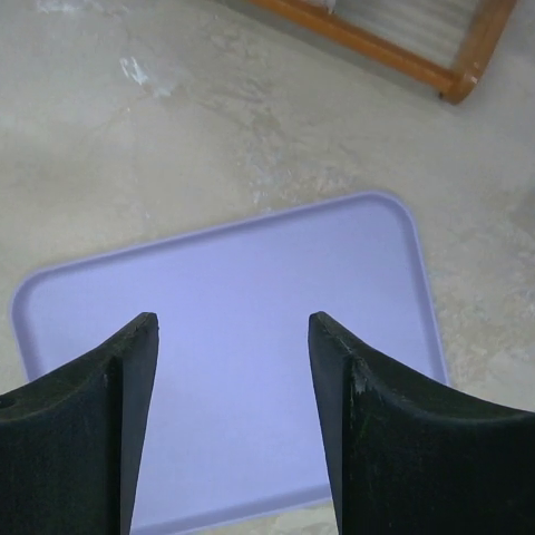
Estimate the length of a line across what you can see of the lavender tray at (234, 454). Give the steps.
Physical size ~ 22.5 cm
Edge pixels: (203, 230), (271, 512)
Apparent size = sqrt((271 - 203)**2 + (512 - 230)**2) = 290 px
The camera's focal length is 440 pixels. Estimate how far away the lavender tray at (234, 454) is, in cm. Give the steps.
Depth = focal length * physical size / apparent size = 440 * 22.5 / 290 = 34.1 cm
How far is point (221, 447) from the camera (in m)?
0.339
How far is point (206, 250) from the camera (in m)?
0.331
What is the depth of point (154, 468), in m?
0.340
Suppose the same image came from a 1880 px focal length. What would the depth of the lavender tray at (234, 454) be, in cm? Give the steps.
Depth = focal length * physical size / apparent size = 1880 * 22.5 / 290 = 145.9 cm
